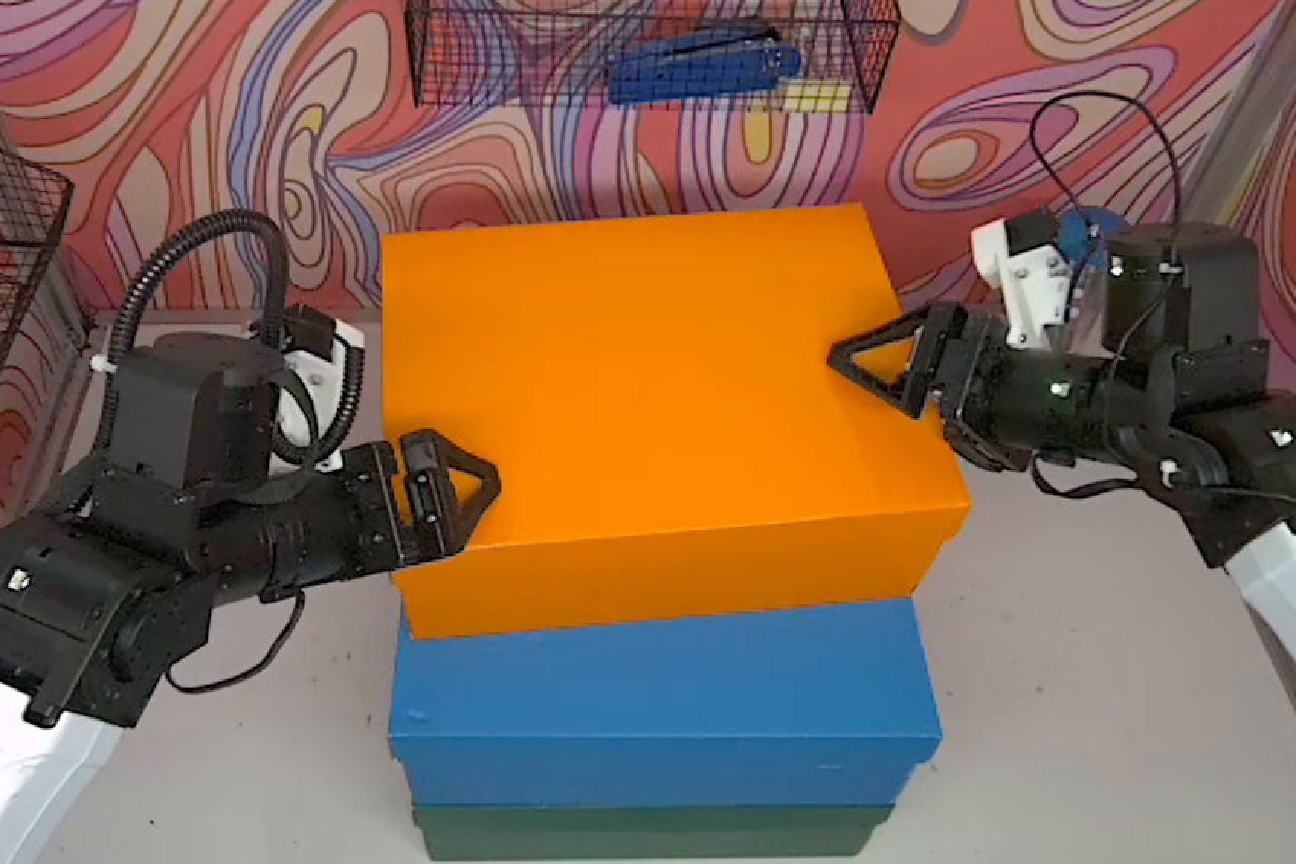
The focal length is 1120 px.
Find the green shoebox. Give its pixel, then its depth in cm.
(452, 831), 80.3 cm
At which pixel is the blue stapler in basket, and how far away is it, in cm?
(764, 60), 87.9 cm
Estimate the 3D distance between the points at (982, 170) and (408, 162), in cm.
58.2
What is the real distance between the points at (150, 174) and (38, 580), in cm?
78.6
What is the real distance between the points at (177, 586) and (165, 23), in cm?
72.8
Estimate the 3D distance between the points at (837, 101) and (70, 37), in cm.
67.8
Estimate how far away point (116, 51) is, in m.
1.02
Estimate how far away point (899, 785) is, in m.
0.75
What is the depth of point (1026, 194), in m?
1.16
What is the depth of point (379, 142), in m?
1.10
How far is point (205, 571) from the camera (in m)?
0.47
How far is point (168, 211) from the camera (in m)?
1.16
